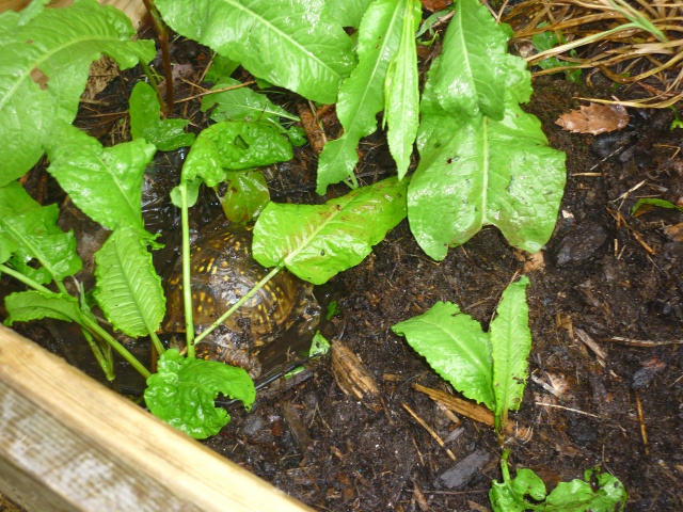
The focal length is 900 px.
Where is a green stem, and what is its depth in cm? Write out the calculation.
Pixel: (187, 269)
Edges: (183, 181), (191, 358)
Size in the image = √((191 − 183)² + (358 − 181)²) = 177 px
Actual size ≈ 13.3 cm
Depth = focal length × actual size / size in the image = 900 × 13.3 / 177 = 67.6 cm
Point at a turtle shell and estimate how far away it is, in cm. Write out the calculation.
Pixel: (231, 285)
Edges: (176, 264), (316, 320)
Size in the image = √((316 − 176)² + (320 − 264)²) = 151 px
Actual size ≈ 12.0 cm
Depth = focal length × actual size / size in the image = 900 × 12.0 / 151 = 71.5 cm
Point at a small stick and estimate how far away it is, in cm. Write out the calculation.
Pixel: (642, 425)
Edges: (636, 392), (648, 454)
Size in the image = √((648 − 636)² + (454 − 392)²) = 63 px
Actual size ≈ 4.5 cm
Depth = focal length × actual size / size in the image = 900 × 4.5 / 63 = 64.3 cm
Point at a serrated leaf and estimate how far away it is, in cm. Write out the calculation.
Pixel: (485, 181)
Edges: (408, 195), (564, 168)
Size in the image = √((564 − 408)² + (195 − 168)²) = 158 px
Actual size ≈ 12.1 cm
Depth = focal length × actual size / size in the image = 900 × 12.1 / 158 = 68.9 cm
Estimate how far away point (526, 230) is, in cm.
68.2
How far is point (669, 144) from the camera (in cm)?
69.8
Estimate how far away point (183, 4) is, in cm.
66.5
